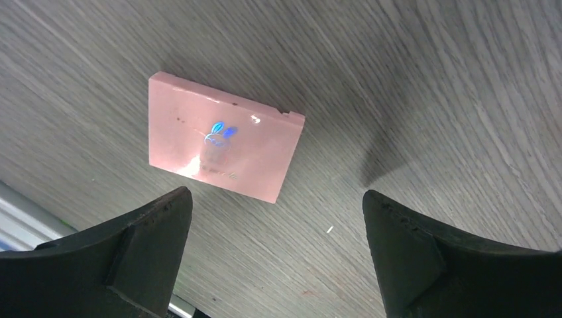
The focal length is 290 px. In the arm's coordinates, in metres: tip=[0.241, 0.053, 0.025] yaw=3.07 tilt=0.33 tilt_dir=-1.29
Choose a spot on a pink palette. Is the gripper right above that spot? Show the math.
Pink palette: pixel (221, 146)
Where the gripper would land: (277, 189)
Gap right in the picture ≈ -0.028 m
Gap up in the picture ≈ 0.025 m
Picture right, in the arm's axes = (cos(yaw), sin(yaw)) = (cos(3.07), sin(3.07)) = (-0.997, 0.072)
Picture up, in the arm's axes = (-sin(yaw), cos(yaw)) = (-0.072, -0.997)
Move = gap right * picture right + gap up * picture up = -0.028 * (-0.997, 0.072) + 0.025 * (-0.072, -0.997) = (0.026, -0.027) m
New position = tip + move = (0.241, 0.053) + (0.026, -0.027) = (0.267, 0.026) m
Length of the move = sqrt(0.026^2 + (-0.027)^2) = 0.037 m
Lined up (within 0.02 m)? 0.037 >= 0.02, so no
